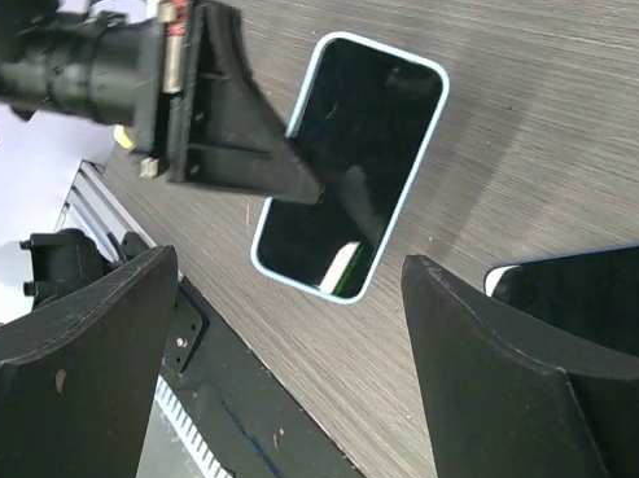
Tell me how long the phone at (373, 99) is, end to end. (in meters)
It measures roughly 0.150m.
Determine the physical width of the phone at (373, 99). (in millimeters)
Looks like 63mm.
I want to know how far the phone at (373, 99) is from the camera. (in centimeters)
The camera is 27.7cm from the phone at (373, 99).
